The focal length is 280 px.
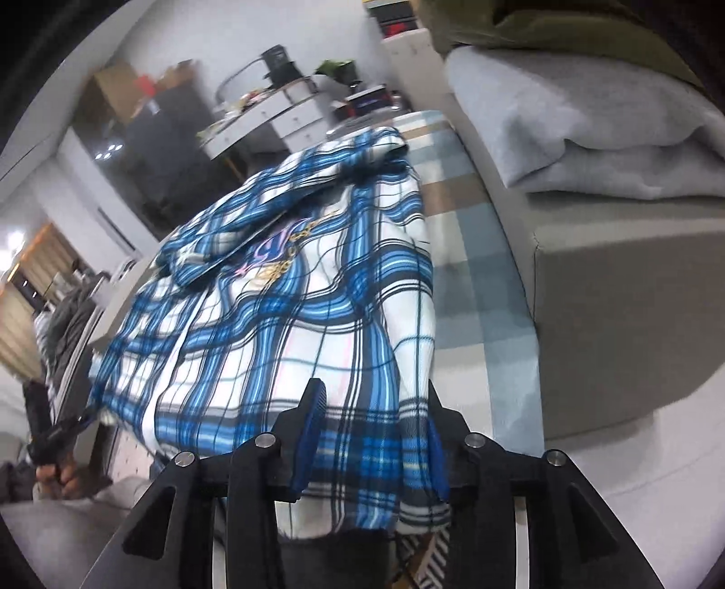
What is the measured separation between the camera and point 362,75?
51.26 inches

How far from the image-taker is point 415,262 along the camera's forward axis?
160mm

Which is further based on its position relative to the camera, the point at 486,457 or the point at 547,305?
the point at 547,305

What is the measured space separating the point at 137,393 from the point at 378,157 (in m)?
0.375

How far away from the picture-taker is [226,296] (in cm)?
24.8

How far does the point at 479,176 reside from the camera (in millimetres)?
220

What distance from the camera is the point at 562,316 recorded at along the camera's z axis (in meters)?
0.109

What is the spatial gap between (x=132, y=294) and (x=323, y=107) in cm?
151.0

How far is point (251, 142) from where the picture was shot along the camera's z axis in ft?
5.663

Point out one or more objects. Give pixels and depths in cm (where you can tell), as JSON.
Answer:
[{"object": "folded grey blanket", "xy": [588, 150]}, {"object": "grey bed", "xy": [612, 295]}, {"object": "garment", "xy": [293, 317], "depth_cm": 18.4}]

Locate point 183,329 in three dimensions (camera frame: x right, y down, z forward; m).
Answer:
(-0.199, 0.020, 0.249)

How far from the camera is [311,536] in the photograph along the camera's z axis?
9.3 centimetres

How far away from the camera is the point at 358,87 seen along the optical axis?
1.345m

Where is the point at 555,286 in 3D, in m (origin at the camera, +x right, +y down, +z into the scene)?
(0.080, -0.011, 0.100)

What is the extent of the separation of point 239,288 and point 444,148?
27.6cm

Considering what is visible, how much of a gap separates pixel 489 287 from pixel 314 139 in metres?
1.707

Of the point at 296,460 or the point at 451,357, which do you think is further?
the point at 451,357

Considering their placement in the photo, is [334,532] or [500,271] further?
[500,271]
